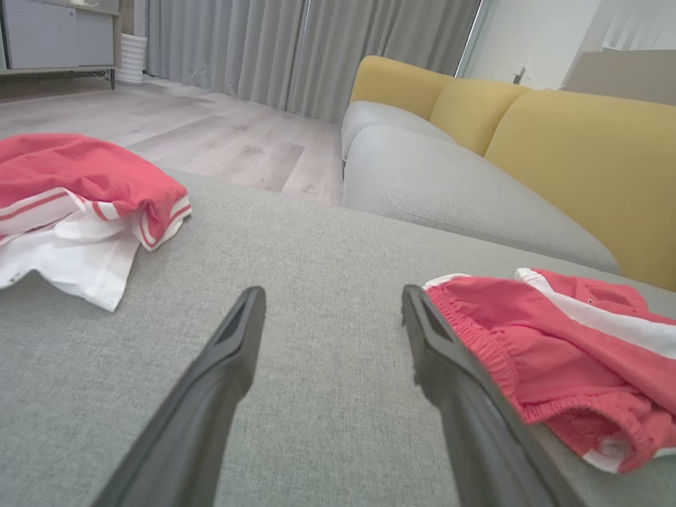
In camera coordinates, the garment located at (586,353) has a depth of 0.22 m.
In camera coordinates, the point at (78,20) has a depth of 1.97 m.
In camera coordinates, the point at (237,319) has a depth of 0.09 m.
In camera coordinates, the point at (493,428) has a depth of 0.06 m.
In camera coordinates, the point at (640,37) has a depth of 1.54 m.
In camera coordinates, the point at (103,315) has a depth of 0.20 m.
